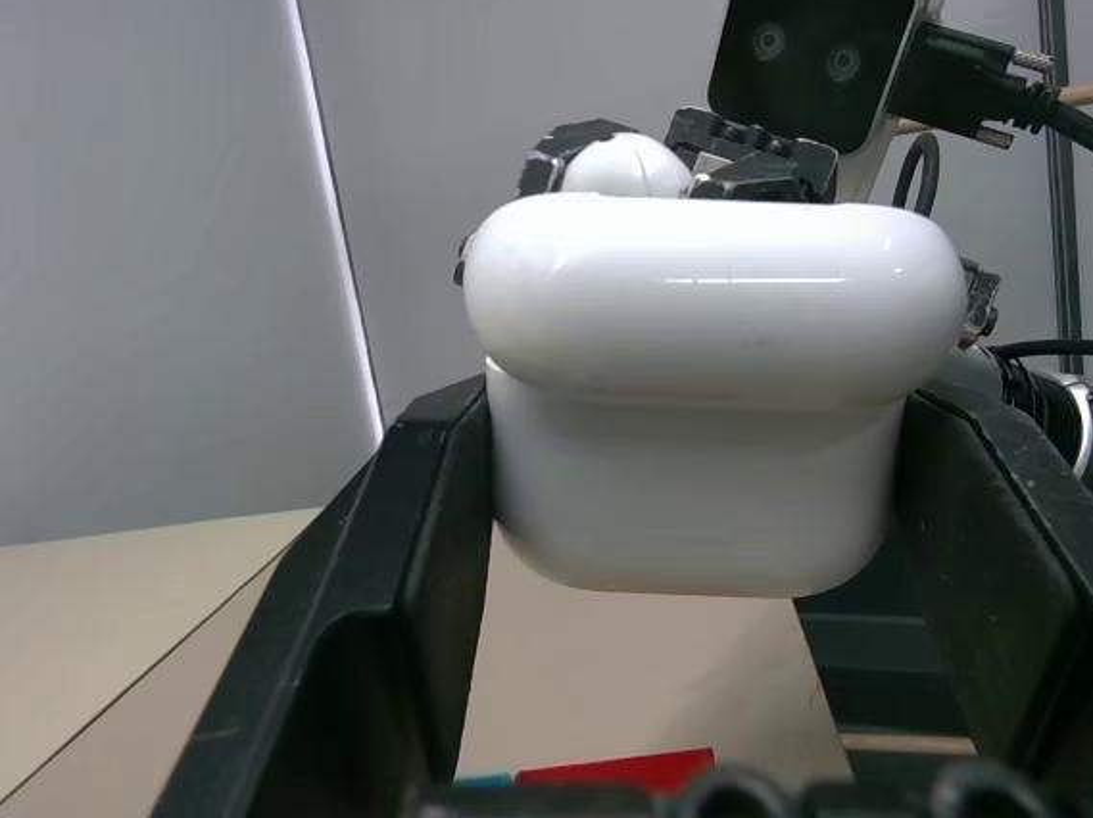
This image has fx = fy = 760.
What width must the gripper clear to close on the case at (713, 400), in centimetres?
~4.7 centimetres.
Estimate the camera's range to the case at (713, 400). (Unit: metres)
~0.079 metres.
